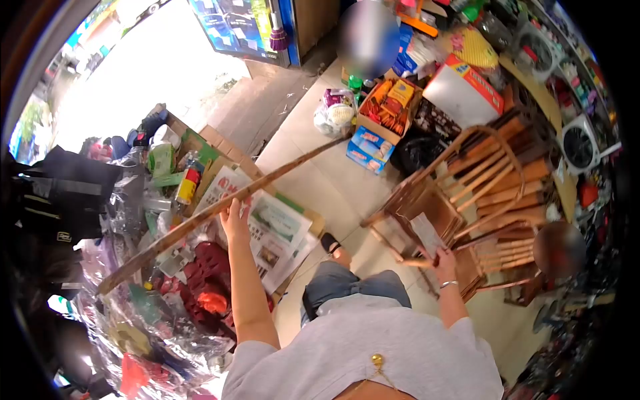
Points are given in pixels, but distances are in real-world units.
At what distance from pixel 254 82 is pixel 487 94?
7.008 ft

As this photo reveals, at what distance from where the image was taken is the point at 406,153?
1165 mm

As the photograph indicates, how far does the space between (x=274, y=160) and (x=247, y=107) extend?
61.8 cm

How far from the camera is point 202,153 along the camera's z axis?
672 mm

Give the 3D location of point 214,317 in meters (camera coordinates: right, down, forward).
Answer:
(-0.316, 0.369, 0.519)

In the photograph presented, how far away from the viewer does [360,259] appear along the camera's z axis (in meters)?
1.251

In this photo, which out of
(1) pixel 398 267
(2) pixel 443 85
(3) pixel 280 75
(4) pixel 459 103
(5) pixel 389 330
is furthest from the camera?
(3) pixel 280 75

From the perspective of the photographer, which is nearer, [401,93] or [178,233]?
[178,233]

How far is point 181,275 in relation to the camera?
53.2cm

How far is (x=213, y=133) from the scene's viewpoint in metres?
0.974

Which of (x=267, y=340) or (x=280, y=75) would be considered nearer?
(x=267, y=340)

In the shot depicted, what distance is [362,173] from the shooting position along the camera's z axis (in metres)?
1.410

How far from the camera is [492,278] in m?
1.108

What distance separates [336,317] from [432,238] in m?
0.444

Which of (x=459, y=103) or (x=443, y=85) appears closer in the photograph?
(x=443, y=85)

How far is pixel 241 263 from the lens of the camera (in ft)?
1.351

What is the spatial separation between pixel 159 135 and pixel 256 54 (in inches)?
58.74

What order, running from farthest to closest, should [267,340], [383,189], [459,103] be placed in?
[383,189]
[459,103]
[267,340]

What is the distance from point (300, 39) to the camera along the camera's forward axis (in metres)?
1.291

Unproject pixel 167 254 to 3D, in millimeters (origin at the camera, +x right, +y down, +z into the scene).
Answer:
(-484, 173, 536)

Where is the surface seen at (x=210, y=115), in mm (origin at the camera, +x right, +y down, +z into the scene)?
(-1198, -1001, 2011)

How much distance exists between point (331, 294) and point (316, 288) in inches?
2.77

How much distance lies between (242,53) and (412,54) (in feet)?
5.266
